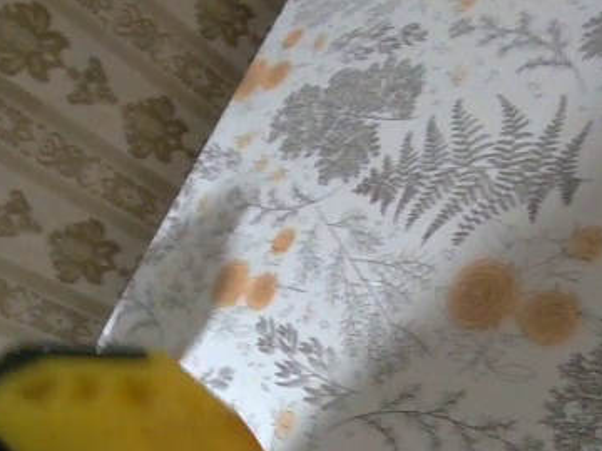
- Which of point (14, 186) and point (462, 117) is at the front, depth-wise?
= point (462, 117)
- Which of point (42, 179) and point (10, 386) is at the front, depth-wise?
= point (10, 386)
- Which of point (51, 416) and point (280, 181) is at the front, depth-wise?
= point (51, 416)
- Tell me the distance from the viewpoint to point (271, 348). Report lengths in centimeters.
= 42
- Kindly provide the distance between point (51, 416) and point (462, 117). Report lengths in centimeters.
= 32
- What's the length of the vector from point (10, 386) to point (280, 181) (centimeters)?
= 37
